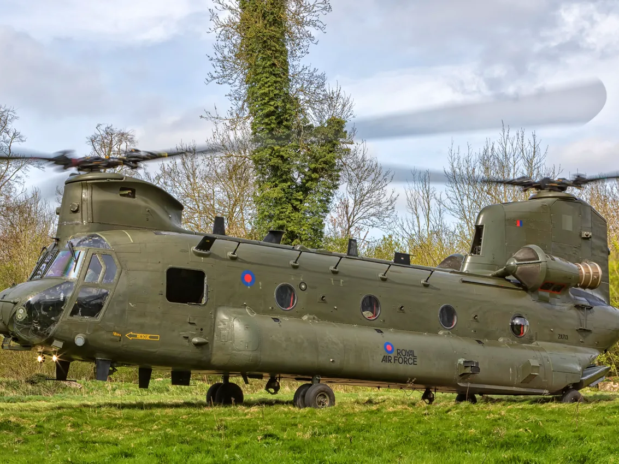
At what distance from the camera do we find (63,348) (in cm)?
1417

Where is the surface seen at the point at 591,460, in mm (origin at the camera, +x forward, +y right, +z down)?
(10211, 4135, 3347)

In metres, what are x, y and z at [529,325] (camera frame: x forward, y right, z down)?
(19.96, 6.30, 2.68)

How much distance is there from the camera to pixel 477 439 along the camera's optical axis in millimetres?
11409

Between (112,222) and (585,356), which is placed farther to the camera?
(585,356)

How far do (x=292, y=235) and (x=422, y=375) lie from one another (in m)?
18.4

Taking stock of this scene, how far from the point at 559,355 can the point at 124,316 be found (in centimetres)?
1224

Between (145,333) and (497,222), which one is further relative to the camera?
(497,222)

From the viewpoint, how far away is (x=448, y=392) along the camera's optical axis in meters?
18.3

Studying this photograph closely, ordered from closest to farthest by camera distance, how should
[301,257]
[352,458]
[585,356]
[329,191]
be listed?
[352,458]
[301,257]
[585,356]
[329,191]

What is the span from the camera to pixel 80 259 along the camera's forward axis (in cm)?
1479

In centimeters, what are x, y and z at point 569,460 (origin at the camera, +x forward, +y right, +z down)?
(1011, 377, 332)

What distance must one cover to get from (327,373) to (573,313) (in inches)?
352

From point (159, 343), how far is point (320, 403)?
3.94 meters

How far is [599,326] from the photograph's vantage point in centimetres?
2126

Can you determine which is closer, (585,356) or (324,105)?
(585,356)

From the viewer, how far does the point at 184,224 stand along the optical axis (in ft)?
127

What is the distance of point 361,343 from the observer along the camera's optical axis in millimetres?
16529

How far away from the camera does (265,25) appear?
3682 centimetres

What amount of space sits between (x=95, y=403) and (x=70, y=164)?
568cm

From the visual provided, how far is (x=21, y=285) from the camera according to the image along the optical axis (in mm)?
14926

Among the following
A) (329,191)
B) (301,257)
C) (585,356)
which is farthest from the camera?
(329,191)

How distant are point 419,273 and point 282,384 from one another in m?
12.5
